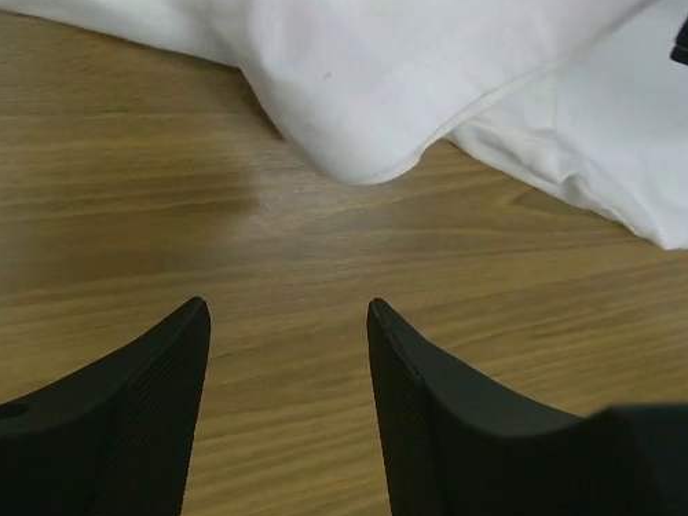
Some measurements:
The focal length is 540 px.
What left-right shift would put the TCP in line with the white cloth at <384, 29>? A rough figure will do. Right 32 millimetres.
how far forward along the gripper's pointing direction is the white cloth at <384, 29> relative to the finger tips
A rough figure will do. About 85 millimetres.
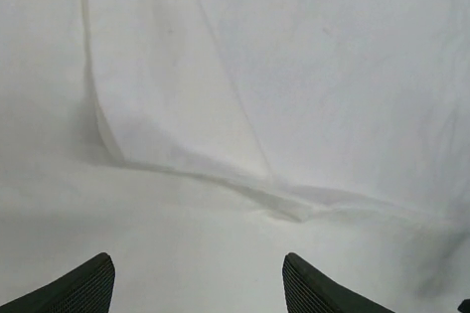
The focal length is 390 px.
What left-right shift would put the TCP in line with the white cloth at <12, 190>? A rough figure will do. Left 97 millimetres.
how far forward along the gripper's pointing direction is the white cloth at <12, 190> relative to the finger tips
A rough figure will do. About 56 millimetres.
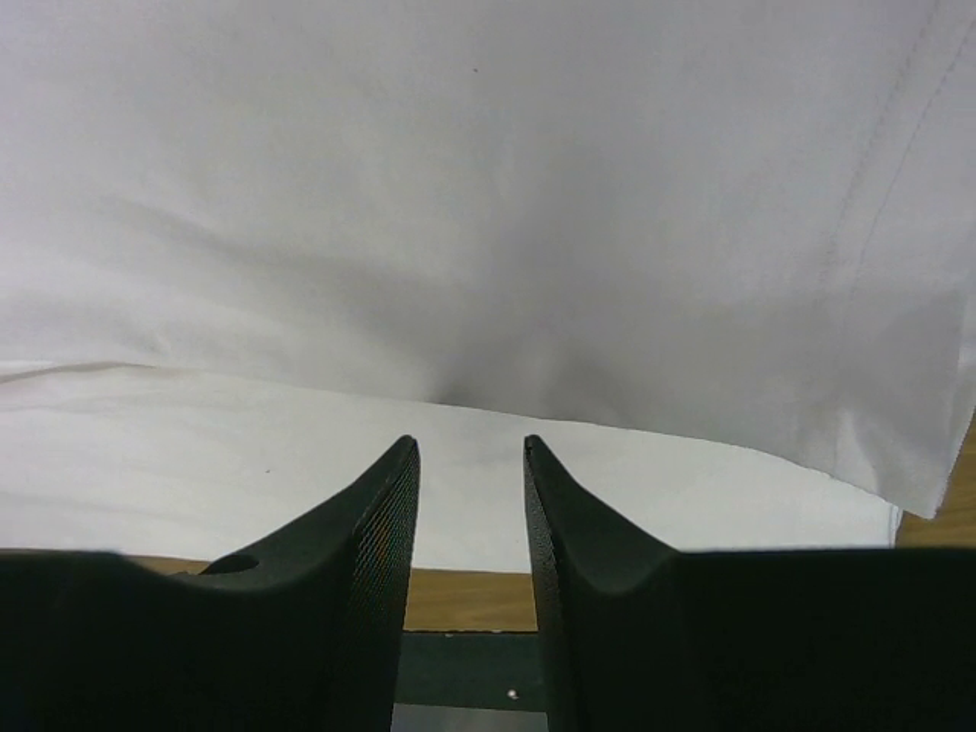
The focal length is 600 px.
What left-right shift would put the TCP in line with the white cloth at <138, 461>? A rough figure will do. Left 136 millimetres.
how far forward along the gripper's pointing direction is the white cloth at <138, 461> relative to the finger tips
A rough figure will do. About 45 millimetres.
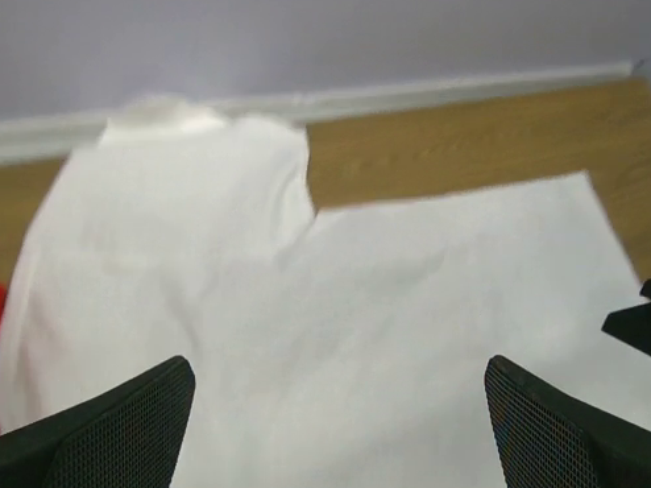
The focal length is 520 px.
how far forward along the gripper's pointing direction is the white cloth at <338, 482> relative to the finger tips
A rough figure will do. About 70 millimetres.
